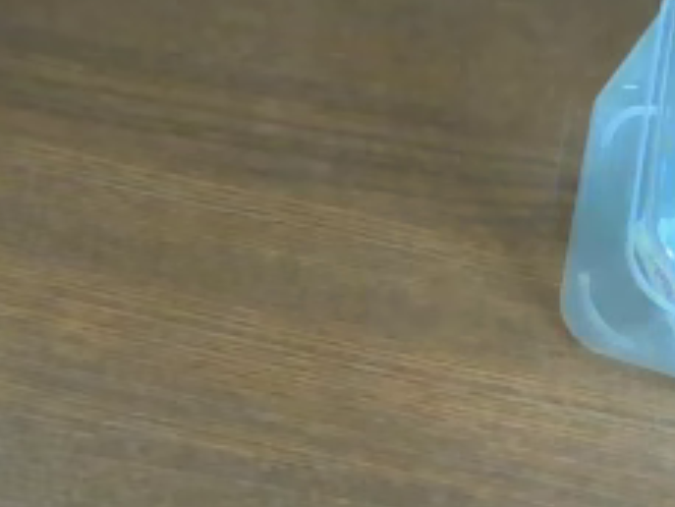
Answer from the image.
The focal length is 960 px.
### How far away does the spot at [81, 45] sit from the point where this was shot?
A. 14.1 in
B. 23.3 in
A. 14.1 in

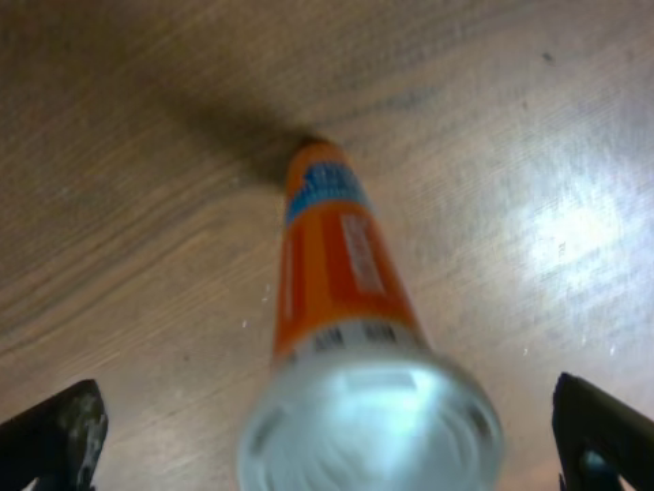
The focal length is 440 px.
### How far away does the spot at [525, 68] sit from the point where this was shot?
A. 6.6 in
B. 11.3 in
A. 6.6 in

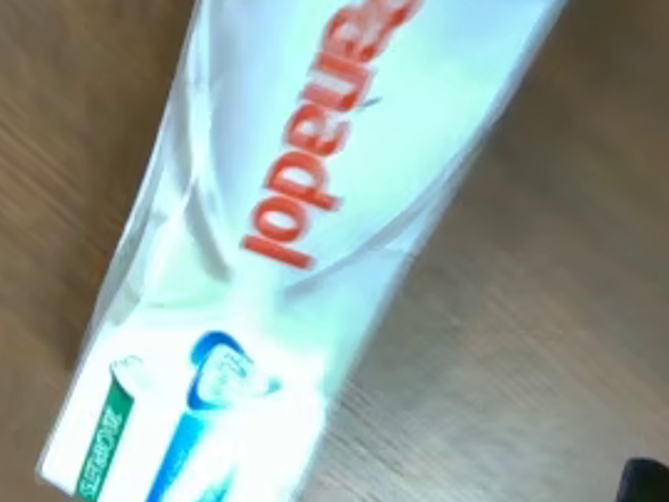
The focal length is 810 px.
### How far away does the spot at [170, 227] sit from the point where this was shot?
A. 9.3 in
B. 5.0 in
B. 5.0 in

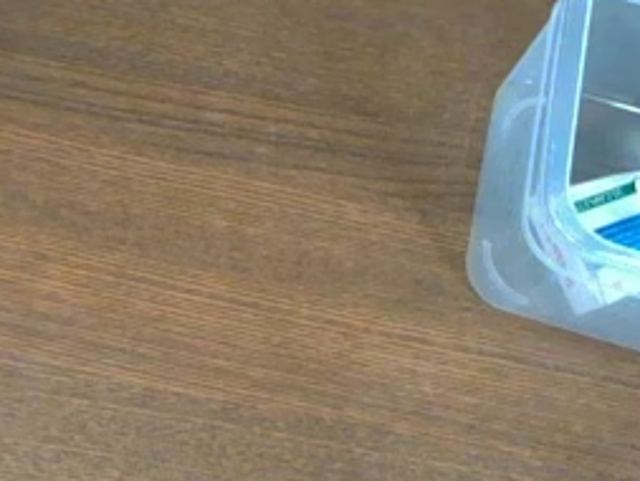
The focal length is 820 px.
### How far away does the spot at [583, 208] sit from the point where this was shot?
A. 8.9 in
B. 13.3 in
B. 13.3 in

